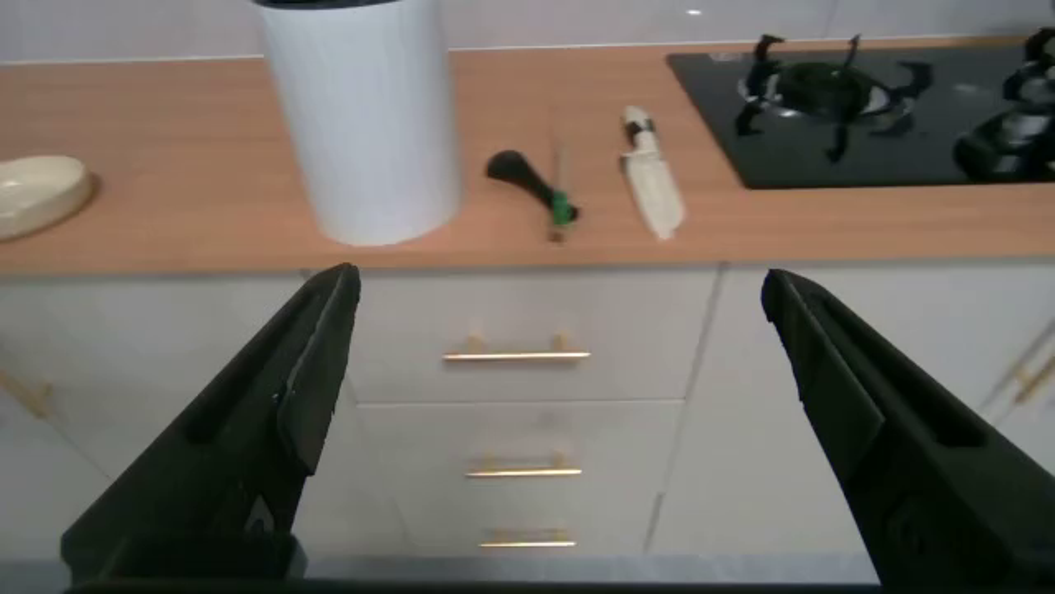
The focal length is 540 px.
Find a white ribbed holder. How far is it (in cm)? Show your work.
Location: (358, 116)
Edge pixels: (289, 126), (453, 104)
Span in the image = √((453 - 289)² + (126 - 104)²) = 165 px
Physical span ≈ 12.8 cm
Distance from the camera = focal length · physical span / span in the image = 540 · 12.8 / 165 = 41.9 cm
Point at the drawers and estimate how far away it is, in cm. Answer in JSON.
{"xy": [515, 353], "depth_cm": 54.0}
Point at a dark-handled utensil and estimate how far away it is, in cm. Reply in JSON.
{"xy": [531, 182], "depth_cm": 50.8}
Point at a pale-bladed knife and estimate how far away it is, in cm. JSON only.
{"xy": [651, 165], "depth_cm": 53.6}
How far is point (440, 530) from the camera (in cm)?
85.5
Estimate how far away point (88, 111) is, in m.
0.729
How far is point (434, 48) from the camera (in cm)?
40.8
